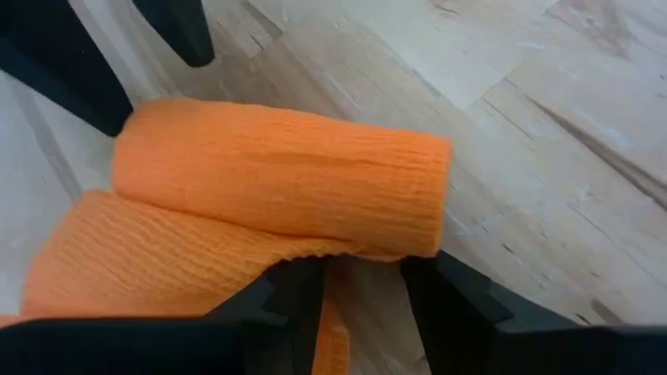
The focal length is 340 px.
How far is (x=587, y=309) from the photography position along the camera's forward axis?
98mm

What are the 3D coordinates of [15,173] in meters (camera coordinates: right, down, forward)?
(-0.141, -0.007, 0.147)

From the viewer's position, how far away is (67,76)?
101mm

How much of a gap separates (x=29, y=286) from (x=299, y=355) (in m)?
0.087

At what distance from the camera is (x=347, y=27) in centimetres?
13.7

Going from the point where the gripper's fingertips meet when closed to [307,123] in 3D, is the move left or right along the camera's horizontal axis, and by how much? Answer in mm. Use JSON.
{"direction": "left", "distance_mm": 18}

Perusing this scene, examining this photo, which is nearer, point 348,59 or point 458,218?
point 458,218

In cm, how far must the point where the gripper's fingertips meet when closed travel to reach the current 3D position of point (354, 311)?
2.2

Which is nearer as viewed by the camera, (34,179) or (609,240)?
(609,240)

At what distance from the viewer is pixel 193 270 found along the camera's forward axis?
0.089 meters

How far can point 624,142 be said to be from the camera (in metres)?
0.108

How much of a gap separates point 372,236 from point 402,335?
0.041 meters

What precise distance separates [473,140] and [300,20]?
86mm

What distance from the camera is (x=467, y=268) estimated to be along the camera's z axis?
80 millimetres

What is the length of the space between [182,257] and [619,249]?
5.00 inches

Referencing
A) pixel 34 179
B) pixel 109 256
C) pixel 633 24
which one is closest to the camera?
pixel 109 256

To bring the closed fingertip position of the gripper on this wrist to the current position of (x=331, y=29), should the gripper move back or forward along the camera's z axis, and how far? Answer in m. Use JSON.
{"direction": "forward", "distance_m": 0.029}

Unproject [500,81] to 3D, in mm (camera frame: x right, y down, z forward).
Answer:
(59, -38, 120)

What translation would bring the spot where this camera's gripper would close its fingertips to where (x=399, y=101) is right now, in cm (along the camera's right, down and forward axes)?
(1.3, -5.1, 1.6)

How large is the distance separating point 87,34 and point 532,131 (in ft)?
0.518

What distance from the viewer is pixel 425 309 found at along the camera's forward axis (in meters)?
0.086

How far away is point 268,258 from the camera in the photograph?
0.087 meters

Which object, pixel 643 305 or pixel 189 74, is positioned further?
pixel 189 74

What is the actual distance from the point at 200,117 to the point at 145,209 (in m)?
0.032

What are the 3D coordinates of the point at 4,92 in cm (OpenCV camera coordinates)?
(-15.8, -4.6, 16.0)

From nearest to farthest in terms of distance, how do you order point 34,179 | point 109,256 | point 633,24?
point 109,256 < point 633,24 < point 34,179

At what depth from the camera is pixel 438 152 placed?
0.271 feet
